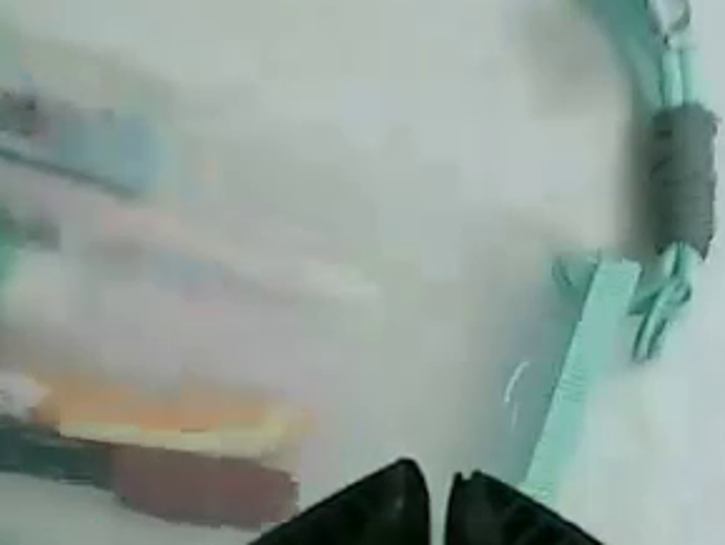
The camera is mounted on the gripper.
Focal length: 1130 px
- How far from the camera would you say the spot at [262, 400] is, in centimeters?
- 27.4 centimeters.
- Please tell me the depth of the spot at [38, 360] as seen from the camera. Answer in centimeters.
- About 27.2 centimeters from the camera.
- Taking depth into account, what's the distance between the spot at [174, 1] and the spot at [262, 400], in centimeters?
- Roughly 10.0 centimeters.
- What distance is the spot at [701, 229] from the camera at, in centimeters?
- It's 27.9 centimeters away.
